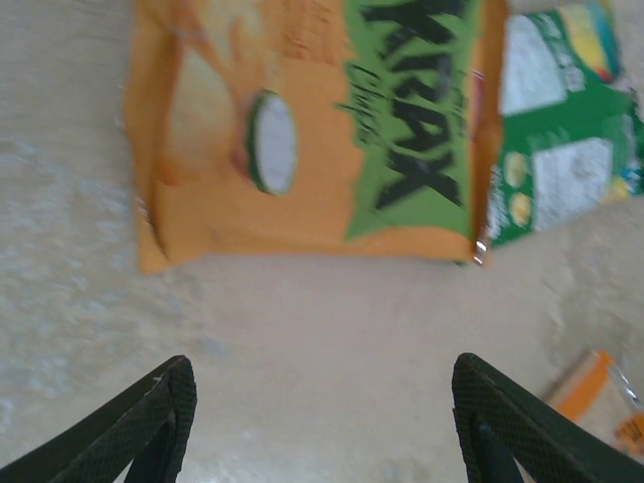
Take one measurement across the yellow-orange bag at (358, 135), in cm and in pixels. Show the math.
True size ≈ 16.6 cm
Edge pixels: (129, 135), (501, 135)
Size in the image = 501 - 129 = 372 px
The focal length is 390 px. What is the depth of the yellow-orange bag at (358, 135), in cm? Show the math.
Depth = focal length · true size / size in the image = 390 · 16.6 / 372 = 17.4 cm
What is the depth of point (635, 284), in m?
0.284
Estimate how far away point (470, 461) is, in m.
0.083
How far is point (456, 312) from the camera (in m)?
0.228
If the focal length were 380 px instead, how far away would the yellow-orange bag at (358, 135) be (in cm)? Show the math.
Depth = focal length · true size / size in the image = 380 · 16.6 / 372 = 17.0 cm
